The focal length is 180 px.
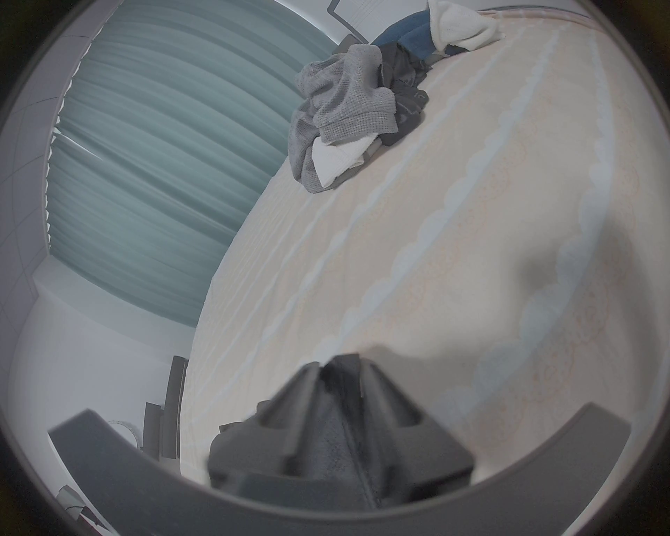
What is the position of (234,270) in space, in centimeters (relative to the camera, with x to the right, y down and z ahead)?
(-34.0, 0.7, 56.9)

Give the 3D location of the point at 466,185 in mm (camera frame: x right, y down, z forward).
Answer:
(84, -53, 93)

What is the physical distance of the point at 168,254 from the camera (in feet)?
4.487

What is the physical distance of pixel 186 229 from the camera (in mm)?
1302

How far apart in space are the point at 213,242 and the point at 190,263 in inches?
14.77

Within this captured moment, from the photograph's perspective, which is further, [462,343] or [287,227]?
[287,227]

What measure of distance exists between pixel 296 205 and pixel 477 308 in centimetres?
32.3

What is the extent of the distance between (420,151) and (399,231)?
0.286 ft

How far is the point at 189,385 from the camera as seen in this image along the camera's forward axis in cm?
57.3

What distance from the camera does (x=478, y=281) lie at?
73 millimetres

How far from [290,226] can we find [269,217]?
0.741 ft

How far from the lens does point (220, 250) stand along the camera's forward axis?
5.012 ft

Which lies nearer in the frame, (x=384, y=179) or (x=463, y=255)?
(x=463, y=255)

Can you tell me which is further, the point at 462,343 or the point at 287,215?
the point at 287,215

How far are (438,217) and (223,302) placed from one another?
60.6 centimetres

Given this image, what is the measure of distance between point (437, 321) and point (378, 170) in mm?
160

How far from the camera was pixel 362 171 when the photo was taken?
19.8cm

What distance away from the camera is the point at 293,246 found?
0.250m

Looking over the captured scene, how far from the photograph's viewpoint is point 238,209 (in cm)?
136.0

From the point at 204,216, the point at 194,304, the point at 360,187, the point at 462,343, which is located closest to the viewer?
the point at 462,343

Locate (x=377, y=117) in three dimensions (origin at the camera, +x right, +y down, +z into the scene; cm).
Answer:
(4.2, -14.7, 14.2)

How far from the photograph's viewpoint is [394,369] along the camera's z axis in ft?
0.282

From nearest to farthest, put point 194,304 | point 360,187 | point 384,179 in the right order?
1. point 384,179
2. point 360,187
3. point 194,304
